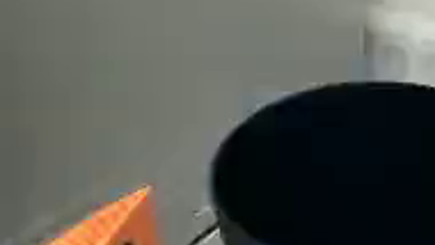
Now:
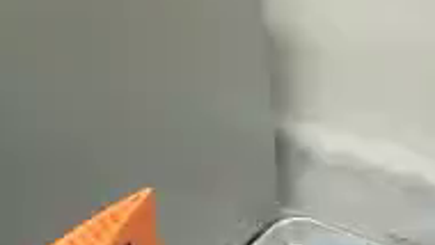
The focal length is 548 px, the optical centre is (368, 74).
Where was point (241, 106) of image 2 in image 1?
out of view
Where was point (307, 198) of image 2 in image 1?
hidden
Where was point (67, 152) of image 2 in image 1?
out of view
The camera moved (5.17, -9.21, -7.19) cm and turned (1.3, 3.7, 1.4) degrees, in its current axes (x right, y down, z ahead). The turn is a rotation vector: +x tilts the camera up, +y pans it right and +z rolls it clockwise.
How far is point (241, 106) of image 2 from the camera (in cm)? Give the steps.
In image 1: out of view, so can't triangulate
Depth by eye: about 43.1 cm
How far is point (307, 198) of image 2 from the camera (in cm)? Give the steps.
In image 1: hidden, so can't triangulate
Depth by eye: about 54.5 cm
